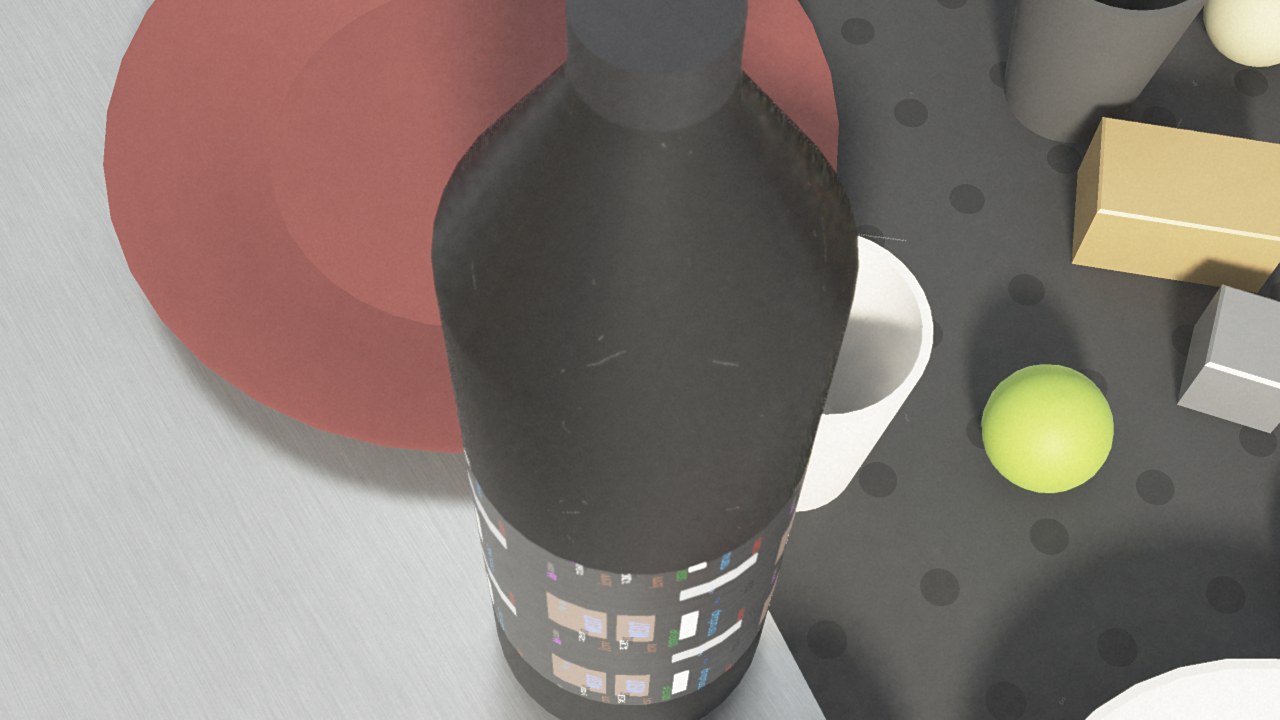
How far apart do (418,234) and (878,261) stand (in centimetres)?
18.3

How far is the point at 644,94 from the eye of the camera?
0.28 meters

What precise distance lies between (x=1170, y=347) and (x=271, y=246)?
0.32 meters

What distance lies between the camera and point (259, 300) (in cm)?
59.0

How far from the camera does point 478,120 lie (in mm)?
635

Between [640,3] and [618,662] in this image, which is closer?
[640,3]

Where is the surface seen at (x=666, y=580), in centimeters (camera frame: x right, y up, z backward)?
(0.6, -5.2, -40.2)

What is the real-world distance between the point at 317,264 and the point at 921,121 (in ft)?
0.76

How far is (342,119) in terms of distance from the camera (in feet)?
2.08

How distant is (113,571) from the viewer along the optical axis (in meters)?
0.56

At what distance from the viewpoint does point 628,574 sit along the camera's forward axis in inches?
15.63

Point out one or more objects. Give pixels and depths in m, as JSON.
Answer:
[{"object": "block", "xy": [1178, 205], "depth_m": 0.585}, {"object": "bottle", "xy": [640, 355], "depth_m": 0.316}]

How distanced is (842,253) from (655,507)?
0.222ft

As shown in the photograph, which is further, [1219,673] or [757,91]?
[1219,673]

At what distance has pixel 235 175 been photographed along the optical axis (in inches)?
24.30

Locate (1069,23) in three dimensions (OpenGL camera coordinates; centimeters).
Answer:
(14.6, 11.4, -57.3)

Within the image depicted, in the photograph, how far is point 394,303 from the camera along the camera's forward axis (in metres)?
0.60

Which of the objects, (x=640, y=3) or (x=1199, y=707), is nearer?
(x=640, y=3)
